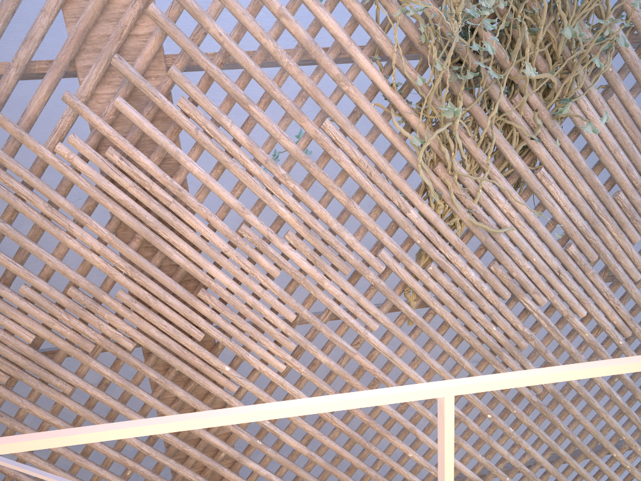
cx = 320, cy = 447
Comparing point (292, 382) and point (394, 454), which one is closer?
point (292, 382)

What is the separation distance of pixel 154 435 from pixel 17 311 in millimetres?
566

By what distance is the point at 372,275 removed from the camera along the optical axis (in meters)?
1.75

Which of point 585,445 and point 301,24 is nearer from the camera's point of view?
point 585,445

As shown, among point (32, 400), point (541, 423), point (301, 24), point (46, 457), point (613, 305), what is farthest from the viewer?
point (46, 457)

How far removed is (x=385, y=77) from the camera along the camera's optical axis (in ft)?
5.07

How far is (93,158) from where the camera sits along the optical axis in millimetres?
1452

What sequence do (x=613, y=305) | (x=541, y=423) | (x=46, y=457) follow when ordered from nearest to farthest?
(x=613, y=305), (x=541, y=423), (x=46, y=457)

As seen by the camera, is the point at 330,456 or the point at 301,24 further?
the point at 330,456

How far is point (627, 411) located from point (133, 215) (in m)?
2.07

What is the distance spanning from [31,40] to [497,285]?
1.58 metres

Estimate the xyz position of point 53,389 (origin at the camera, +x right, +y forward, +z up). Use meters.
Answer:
(-0.86, 1.67, 0.19)

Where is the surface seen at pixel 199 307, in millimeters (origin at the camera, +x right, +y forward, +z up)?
(-389, 1663, 452)

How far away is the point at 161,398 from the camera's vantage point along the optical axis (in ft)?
6.01

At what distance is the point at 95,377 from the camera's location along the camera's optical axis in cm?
320

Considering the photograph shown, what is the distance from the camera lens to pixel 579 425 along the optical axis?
3.73m

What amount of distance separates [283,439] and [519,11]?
4.91 feet

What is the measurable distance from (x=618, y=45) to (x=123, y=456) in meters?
2.12

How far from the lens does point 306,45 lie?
1.47m

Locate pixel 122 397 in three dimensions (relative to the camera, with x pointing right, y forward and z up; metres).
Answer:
(-0.68, 1.77, 0.17)

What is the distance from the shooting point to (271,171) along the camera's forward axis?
1569 millimetres

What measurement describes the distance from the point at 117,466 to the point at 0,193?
2228 millimetres

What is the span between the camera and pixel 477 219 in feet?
5.81
